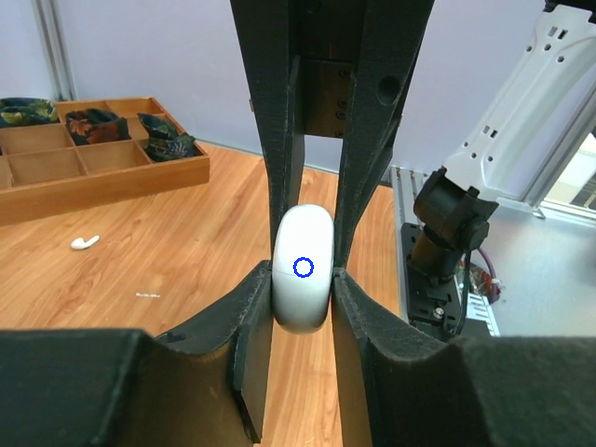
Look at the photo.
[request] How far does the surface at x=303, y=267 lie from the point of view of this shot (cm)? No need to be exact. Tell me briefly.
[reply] 12 centimeters, roughly.
